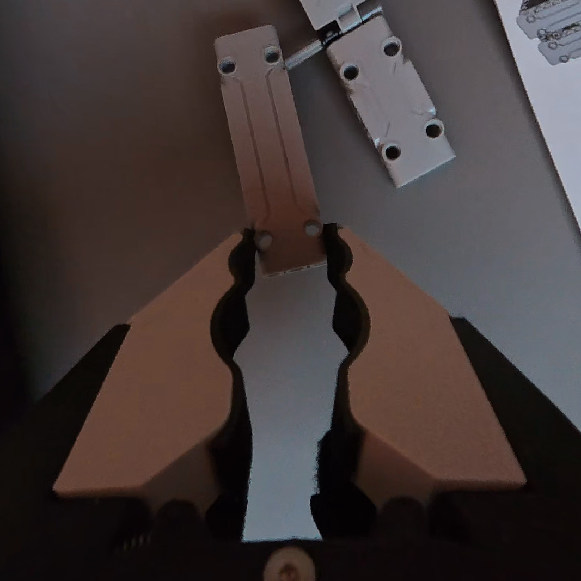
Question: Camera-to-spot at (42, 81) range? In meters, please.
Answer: The depth is 0.187 m.

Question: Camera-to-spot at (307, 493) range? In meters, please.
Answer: The spot at (307, 493) sits about 0.173 m away.

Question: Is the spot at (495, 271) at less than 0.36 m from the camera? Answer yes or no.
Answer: Yes.

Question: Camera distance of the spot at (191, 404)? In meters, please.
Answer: Somewhere near 0.077 m.

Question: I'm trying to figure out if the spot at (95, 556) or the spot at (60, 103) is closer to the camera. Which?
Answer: The spot at (95, 556) is the nearer one.

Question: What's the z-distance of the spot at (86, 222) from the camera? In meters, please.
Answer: Approximately 0.186 m.

